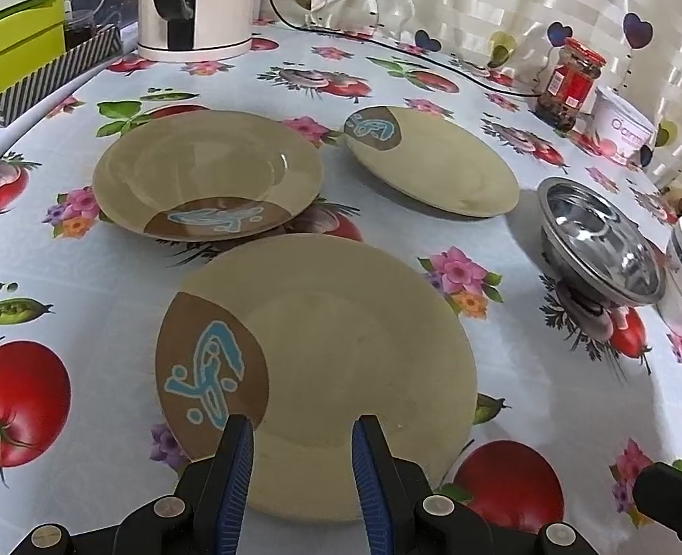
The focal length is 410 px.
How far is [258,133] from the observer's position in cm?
28.7

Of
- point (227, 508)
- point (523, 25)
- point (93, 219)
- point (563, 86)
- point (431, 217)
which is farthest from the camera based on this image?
point (523, 25)

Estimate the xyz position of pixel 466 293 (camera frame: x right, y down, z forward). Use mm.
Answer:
(77, 8, 245)

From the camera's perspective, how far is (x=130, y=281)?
20.0 cm

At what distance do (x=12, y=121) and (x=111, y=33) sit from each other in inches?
7.46

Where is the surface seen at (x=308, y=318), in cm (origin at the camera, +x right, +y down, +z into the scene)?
(-1.6, 2.0, 20.4)

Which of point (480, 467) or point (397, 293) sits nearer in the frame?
point (480, 467)

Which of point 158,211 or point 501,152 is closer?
point 158,211

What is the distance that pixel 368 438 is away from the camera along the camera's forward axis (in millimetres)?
103

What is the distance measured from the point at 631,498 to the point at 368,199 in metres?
0.261

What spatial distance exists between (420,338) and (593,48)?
661mm

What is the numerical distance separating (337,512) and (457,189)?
24.9 cm

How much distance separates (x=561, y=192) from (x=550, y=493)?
0.745 ft

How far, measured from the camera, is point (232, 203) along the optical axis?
239 mm

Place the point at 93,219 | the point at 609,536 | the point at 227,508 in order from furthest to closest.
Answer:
the point at 93,219, the point at 609,536, the point at 227,508

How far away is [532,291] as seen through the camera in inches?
10.30

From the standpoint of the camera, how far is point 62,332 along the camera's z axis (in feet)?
0.564

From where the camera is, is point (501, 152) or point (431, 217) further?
point (501, 152)

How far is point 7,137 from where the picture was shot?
280 millimetres

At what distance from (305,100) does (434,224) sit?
187 millimetres

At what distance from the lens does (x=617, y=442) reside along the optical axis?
0.650 feet

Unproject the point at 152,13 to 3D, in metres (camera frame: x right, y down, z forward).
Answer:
(-0.199, -0.306, 0.362)

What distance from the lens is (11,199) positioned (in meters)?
0.223
